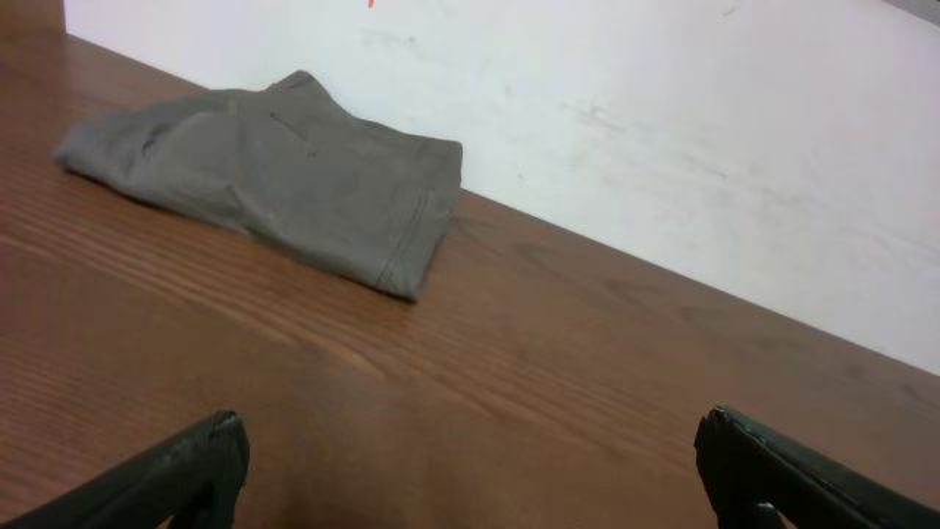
How far do the arm's fingertips sit from the grey fabric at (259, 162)? Answer in inches. Reply in plain English. -> 15.4 in away.
